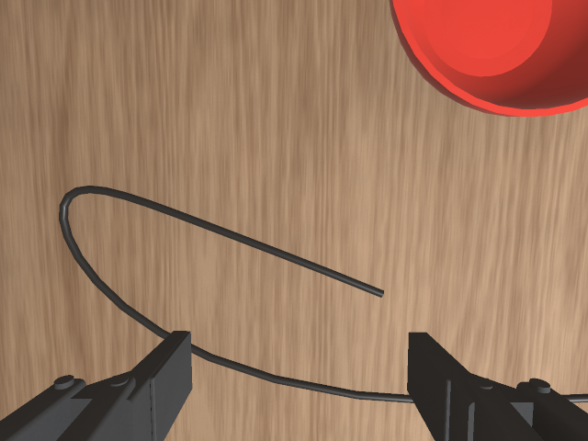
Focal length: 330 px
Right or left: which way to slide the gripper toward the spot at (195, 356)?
left
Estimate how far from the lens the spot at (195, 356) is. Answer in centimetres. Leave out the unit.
19.7
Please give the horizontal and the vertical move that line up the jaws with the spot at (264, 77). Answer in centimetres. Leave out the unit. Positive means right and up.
(-1.9, 12.9)
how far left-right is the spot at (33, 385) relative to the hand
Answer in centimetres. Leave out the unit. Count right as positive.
-16.2
